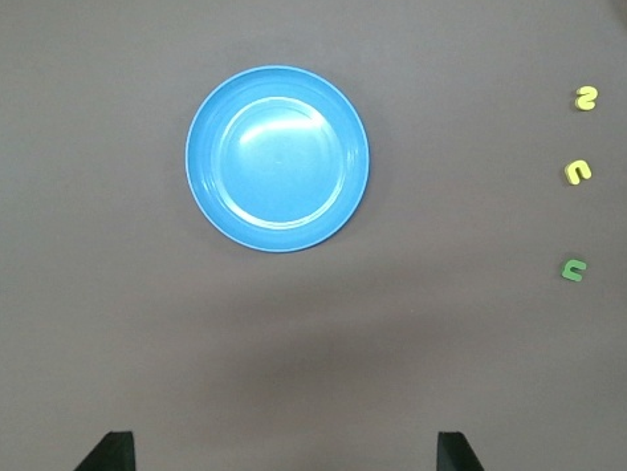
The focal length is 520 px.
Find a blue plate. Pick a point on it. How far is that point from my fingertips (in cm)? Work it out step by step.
Where the fingertips would meet: at (287, 443), depth ≈ 16.4 cm
Blue plate: at (276, 143), depth ≈ 56.5 cm
Ahead = object depth - fingertip depth = 56.5 - 16.4 = 40.1 cm
Right of the fingertips ≈ -3.7 cm
Down from the fingertips ≈ -17.7 cm
Straight-line distance = √(ahead² + right² + down²) = √(40.1² + (-3.7)² + (-17.7)²) = 44.0 cm
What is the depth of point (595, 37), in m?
0.552
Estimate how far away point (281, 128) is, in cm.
56.2
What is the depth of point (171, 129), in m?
0.567
